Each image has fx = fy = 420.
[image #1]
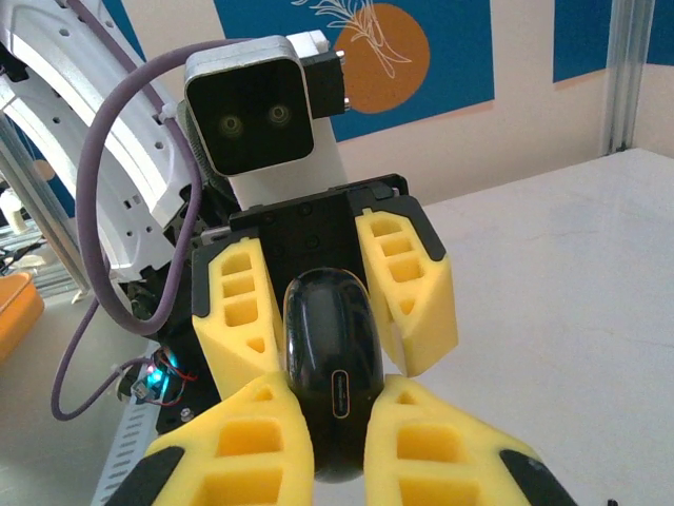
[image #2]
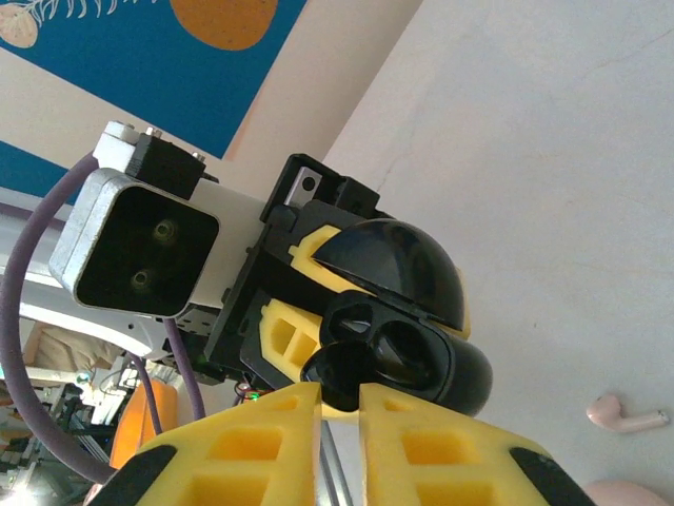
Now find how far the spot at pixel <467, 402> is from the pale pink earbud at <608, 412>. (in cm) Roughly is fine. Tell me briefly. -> About 17 cm, straight-line.
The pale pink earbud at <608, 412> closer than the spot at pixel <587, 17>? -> yes
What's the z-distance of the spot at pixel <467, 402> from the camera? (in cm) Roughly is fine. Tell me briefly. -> It's roughly 9 cm from the lens.
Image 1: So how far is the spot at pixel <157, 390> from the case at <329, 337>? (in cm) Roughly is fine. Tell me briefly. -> Somewhere around 45 cm.
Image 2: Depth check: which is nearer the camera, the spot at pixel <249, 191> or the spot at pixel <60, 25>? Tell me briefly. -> Looks like the spot at pixel <60, 25>.
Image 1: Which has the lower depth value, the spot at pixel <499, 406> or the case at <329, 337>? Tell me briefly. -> I'd say the case at <329, 337>.
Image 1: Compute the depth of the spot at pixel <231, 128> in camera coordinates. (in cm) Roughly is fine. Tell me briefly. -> 15 cm from the camera.
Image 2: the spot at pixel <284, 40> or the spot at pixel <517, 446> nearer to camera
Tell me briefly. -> Pretty sure it's the spot at pixel <517, 446>.
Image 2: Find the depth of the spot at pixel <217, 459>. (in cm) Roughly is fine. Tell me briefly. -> That's 6 cm.
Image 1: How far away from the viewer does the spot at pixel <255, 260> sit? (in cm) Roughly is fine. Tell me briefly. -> Around 15 cm.
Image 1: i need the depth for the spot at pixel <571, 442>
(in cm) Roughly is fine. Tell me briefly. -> About 32 cm.
